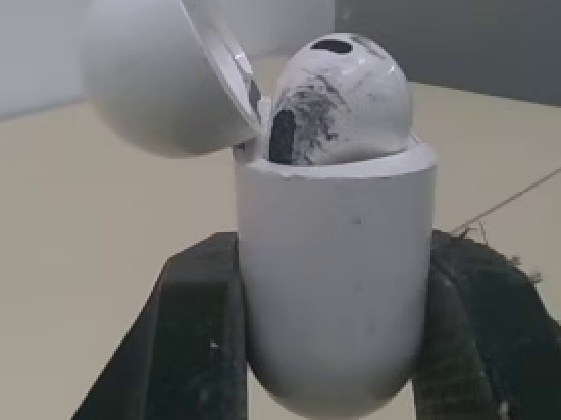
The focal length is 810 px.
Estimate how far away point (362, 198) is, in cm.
7.3
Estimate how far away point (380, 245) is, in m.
0.075
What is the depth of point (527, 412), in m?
0.062
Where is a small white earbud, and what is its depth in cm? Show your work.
Location: (339, 111)
Edge pixels: (274, 98), (411, 98)
Apparent size = 411 − 274 = 137 px
True size ≈ 1.4 cm
Depth = focal length × true size ÷ apparent size = 810 × 1.4 ÷ 137 = 8.3 cm
